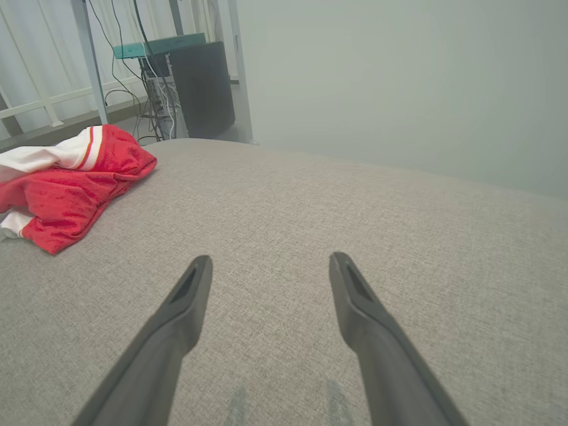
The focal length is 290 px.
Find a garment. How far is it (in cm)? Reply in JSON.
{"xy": [55, 184], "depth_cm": 26.9}
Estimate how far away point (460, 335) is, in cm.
15.3
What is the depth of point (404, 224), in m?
0.238
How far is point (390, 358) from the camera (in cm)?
6.6
